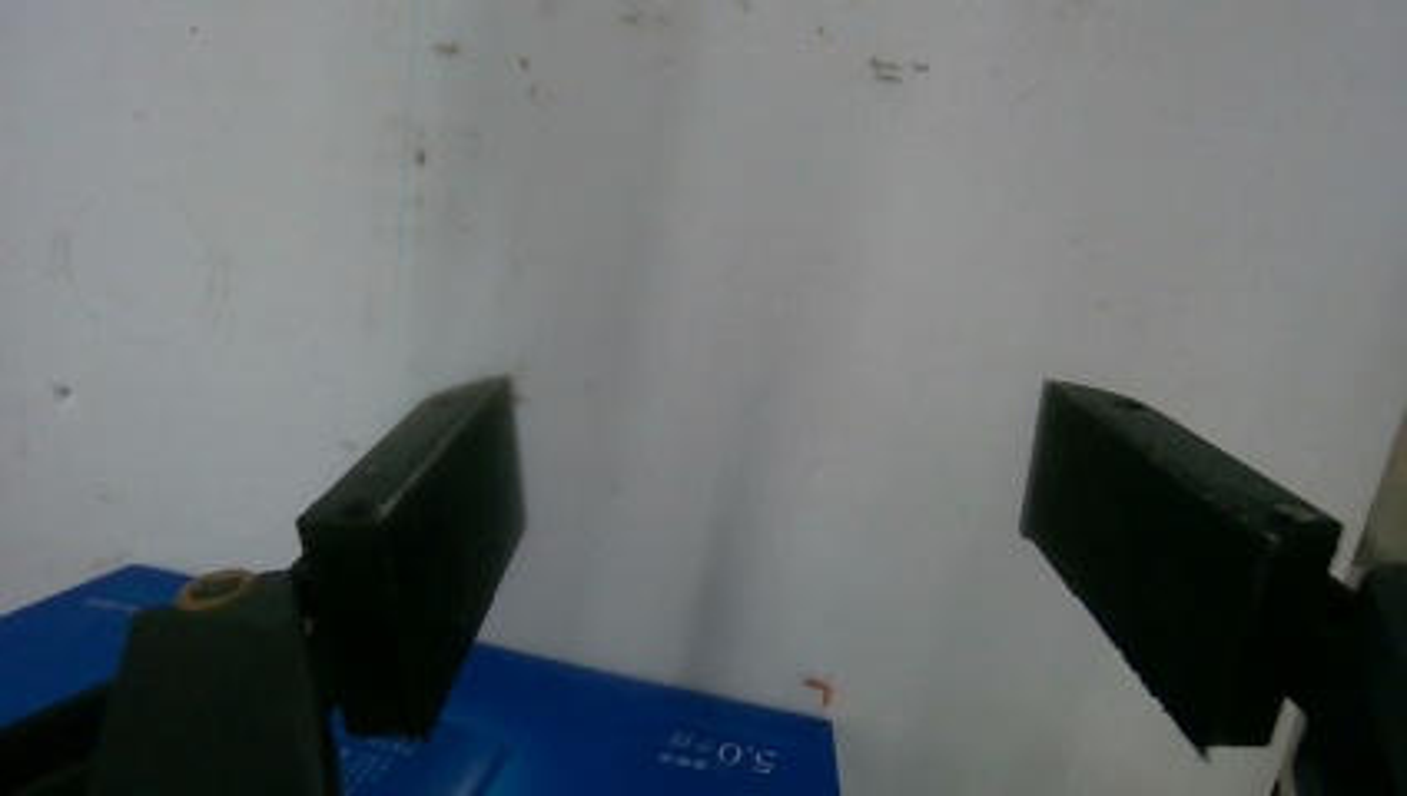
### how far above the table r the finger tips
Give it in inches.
4.0

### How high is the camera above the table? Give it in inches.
8.4

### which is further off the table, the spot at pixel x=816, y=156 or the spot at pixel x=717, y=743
spot at pixel x=717, y=743

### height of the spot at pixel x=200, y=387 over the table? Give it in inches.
0.0

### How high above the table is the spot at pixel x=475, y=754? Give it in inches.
1.7

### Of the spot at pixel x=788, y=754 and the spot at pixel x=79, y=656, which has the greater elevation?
spot at pixel x=79, y=656

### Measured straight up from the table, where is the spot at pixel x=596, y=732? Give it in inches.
1.1

